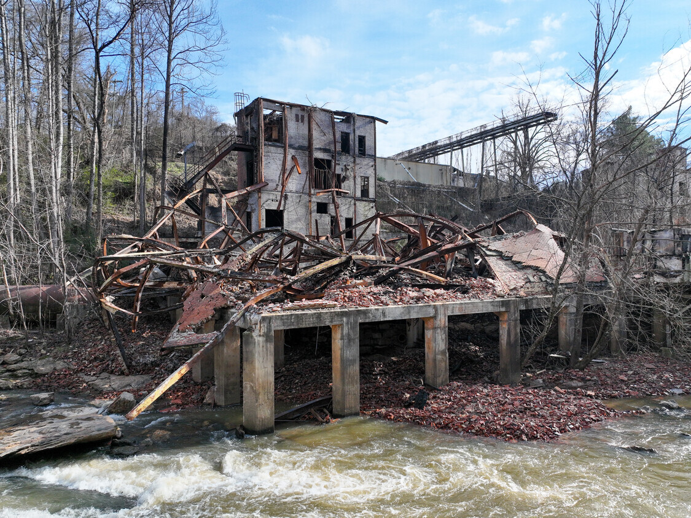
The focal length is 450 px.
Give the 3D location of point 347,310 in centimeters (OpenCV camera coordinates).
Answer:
(4, 106, 928)

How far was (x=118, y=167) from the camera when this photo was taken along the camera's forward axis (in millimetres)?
26978

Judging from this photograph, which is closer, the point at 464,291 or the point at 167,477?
the point at 167,477

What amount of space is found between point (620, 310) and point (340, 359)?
23.5 feet

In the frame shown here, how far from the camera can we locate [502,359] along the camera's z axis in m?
11.4

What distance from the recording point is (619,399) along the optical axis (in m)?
10.4

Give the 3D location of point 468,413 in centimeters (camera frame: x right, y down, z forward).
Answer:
(249, 311, 903)

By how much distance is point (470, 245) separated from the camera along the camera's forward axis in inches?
529

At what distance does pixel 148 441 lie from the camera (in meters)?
8.23

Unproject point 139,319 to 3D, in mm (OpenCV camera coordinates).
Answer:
(-6905, 2023, 15021)

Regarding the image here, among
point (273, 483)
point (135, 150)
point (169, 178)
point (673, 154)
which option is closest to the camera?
point (273, 483)

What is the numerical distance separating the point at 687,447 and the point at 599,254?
189 inches

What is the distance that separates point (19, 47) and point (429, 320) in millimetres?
17598

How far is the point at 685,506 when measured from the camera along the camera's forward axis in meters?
5.97

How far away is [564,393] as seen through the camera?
10.2 metres

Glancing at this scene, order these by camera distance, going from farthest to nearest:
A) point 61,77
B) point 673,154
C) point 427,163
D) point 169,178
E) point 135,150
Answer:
point 427,163 → point 169,178 → point 135,150 → point 61,77 → point 673,154

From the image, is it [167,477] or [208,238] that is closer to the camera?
[167,477]

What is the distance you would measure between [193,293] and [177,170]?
25.0m

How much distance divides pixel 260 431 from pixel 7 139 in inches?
600

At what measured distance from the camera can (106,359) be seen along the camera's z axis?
13.0 meters

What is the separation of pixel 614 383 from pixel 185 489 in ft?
33.5

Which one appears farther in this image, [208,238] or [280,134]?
[280,134]

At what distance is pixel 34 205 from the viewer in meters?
13.6
